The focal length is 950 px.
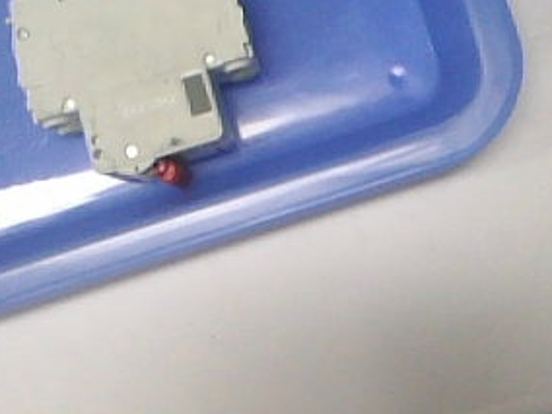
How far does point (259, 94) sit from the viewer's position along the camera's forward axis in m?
0.342

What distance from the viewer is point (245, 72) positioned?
1.073 feet

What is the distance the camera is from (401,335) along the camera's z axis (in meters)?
0.340

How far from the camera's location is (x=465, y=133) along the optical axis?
0.310 m

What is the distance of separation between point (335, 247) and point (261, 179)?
3.9 centimetres

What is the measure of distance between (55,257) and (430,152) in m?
0.129

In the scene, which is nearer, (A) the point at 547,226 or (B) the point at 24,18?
(B) the point at 24,18

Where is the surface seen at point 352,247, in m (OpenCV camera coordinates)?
(0.027, 0.014, 0.342)

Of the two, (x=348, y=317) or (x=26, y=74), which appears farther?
(x=348, y=317)

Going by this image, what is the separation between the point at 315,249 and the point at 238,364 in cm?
4.8

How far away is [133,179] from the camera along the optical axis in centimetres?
33.1

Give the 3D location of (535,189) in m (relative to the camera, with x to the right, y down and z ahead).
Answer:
(0.091, -0.006, 0.338)

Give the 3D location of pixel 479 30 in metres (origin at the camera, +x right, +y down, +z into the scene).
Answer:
(0.067, -0.058, 0.310)

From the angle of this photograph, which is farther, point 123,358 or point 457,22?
point 123,358

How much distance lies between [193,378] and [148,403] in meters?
0.018

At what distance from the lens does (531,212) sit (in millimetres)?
337

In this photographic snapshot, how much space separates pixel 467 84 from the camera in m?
0.317

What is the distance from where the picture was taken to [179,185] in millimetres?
328

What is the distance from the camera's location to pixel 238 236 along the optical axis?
344 mm

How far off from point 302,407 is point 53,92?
13.6 centimetres

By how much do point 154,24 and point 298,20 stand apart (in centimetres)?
5.9
